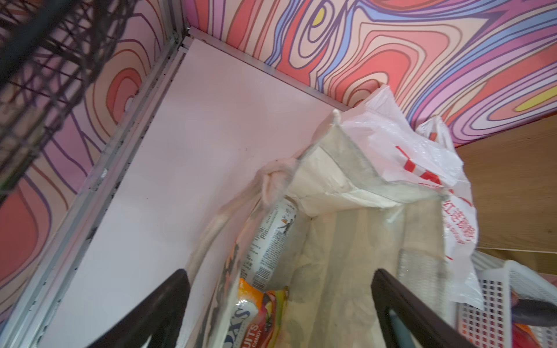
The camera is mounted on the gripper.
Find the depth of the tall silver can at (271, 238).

316 millimetres.

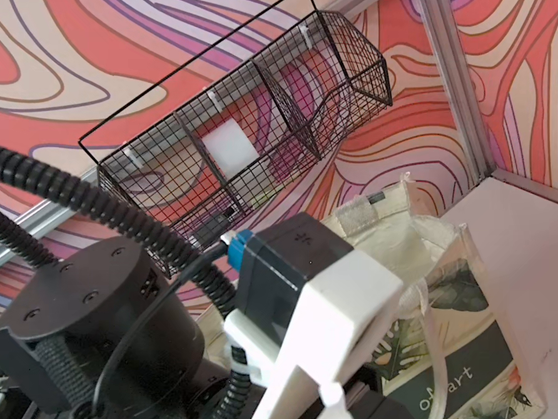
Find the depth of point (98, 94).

587 millimetres.

